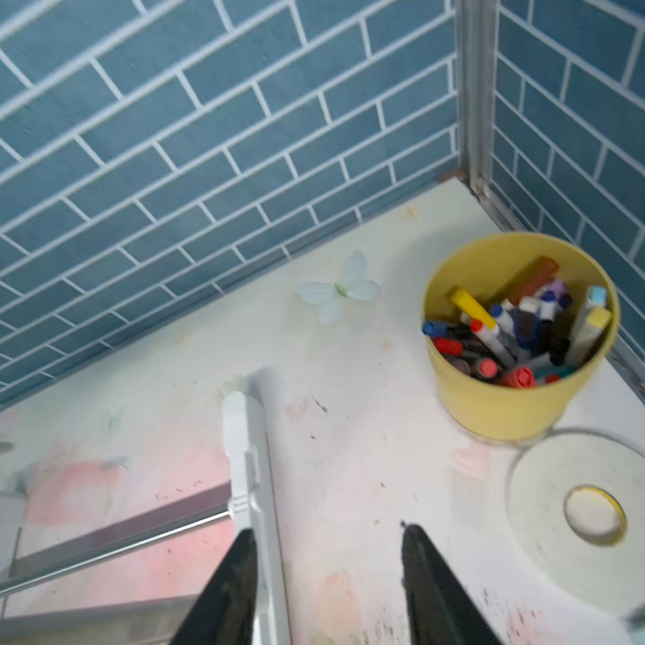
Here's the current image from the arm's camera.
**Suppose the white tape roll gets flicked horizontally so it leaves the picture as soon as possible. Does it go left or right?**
Right

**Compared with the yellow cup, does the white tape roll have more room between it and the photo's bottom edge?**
No

